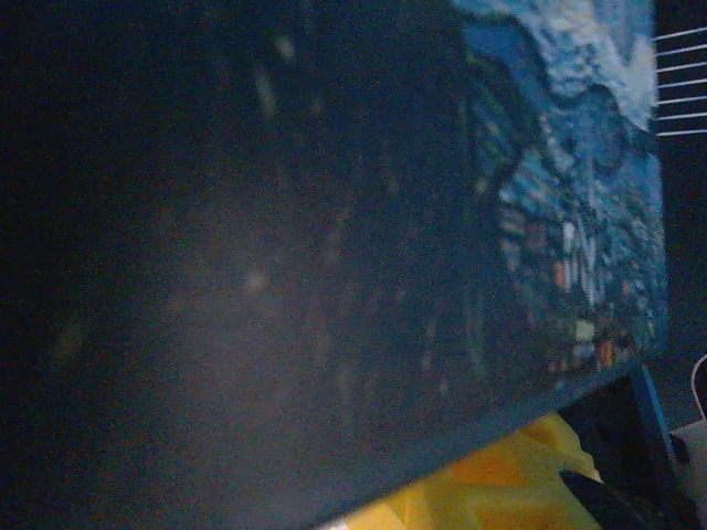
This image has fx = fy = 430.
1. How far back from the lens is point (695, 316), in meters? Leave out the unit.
0.513
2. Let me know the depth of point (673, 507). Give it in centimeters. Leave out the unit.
11.1
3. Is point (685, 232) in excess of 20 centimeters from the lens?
Yes.
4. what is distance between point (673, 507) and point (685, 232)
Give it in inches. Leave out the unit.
20.4
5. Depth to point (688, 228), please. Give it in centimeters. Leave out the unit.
50.7
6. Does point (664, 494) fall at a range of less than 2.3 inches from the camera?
No.
